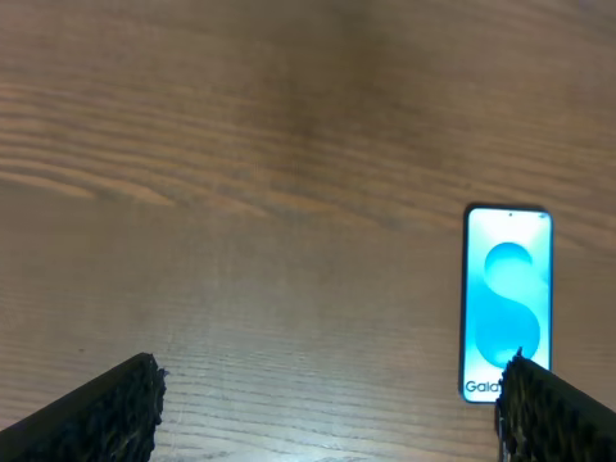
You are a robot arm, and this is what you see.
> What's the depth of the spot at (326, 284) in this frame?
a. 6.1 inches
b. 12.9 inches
b. 12.9 inches
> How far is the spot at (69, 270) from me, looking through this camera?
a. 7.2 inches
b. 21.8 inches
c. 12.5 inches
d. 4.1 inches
c. 12.5 inches
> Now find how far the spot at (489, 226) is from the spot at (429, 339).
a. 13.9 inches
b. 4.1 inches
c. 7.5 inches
b. 4.1 inches
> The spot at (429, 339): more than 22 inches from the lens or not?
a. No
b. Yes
a. No
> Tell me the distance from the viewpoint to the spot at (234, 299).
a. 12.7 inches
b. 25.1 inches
a. 12.7 inches
